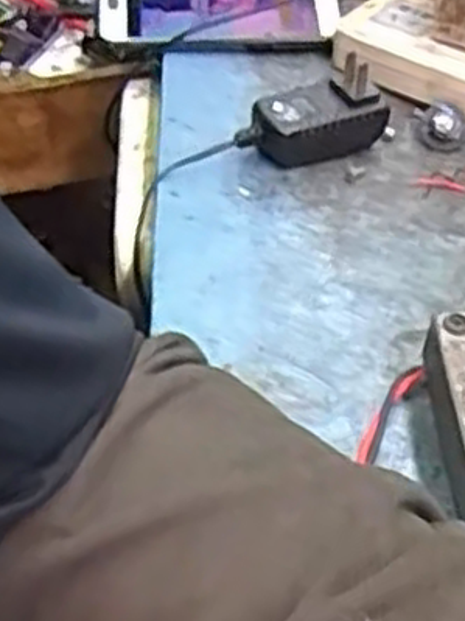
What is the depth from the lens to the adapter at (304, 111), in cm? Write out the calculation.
Edges: (236, 142), (369, 79)
Physical span parallel to the image plane ≈ 8.1 cm
Span in the image = √((369 − 236)² + (142 − 79)²) = 147 px
Focal length ≈ 1070 px
Depth = focal length × physical span ÷ span in the image = 1070 × 8.1 ÷ 147 = 59.0 cm
